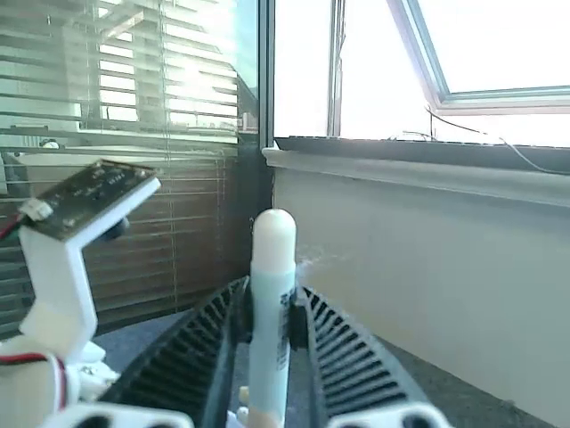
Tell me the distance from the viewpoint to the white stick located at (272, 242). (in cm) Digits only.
12

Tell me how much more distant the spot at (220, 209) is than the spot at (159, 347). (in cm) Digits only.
66

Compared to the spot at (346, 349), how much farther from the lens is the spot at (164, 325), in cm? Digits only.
54

